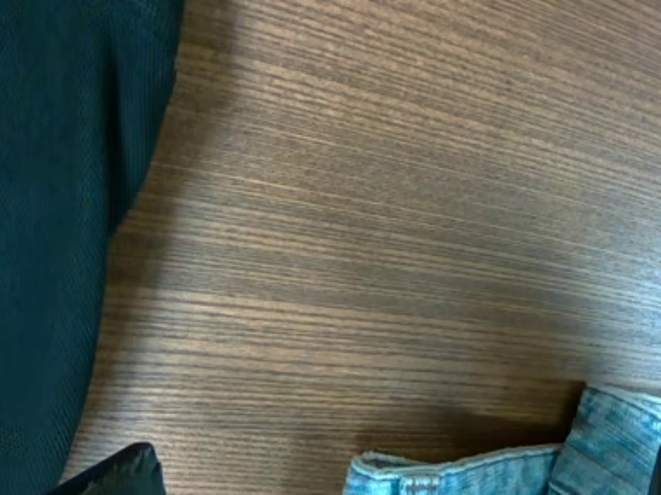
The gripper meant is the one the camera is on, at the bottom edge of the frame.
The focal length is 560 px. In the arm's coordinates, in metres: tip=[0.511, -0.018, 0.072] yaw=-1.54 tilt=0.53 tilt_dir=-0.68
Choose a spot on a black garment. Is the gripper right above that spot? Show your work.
Black garment: at (23, 47)
Where the gripper would land: (312, 365)
Offset right in the picture ≈ -0.067 m
Offset up in the picture ≈ 0.079 m
Picture right, in the arm's axes = (cos(yaw), sin(yaw)) = (cos(-1.54), sin(-1.54)) = (0.031, -1.000)
Picture up, in the arm's axes = (-sin(yaw), cos(yaw)) = (1.000, 0.031)
Move = offset right * picture right + offset up * picture up = -0.067 * (0.031, -1.000) + 0.079 * (1.000, 0.031) = (0.077, 0.069) m
Goal = tip + move = (0.511, -0.018) + (0.077, 0.069) = (0.588, 0.051) m
Distance to move = sqrt(0.077^2 + 0.069^2) = 0.103 m
Lined up (within 0.02 m)? 0.103 >= 0.02, so no
